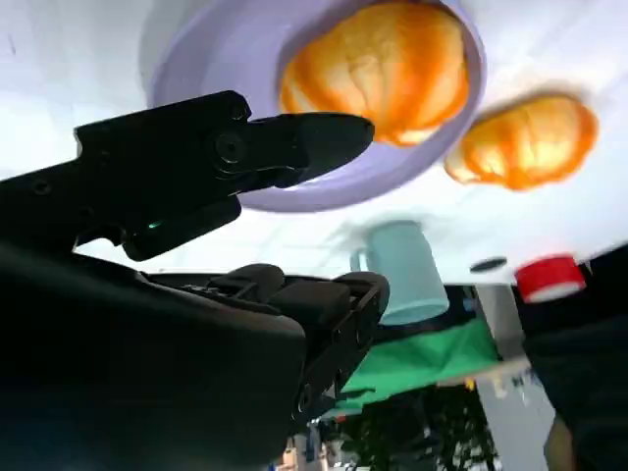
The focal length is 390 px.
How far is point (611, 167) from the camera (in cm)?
37.0
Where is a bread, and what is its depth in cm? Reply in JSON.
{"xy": [378, 67], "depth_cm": 18.0}
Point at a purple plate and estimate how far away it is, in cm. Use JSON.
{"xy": [197, 59], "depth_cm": 20.0}
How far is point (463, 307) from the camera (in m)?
1.00
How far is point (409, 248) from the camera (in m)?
0.41
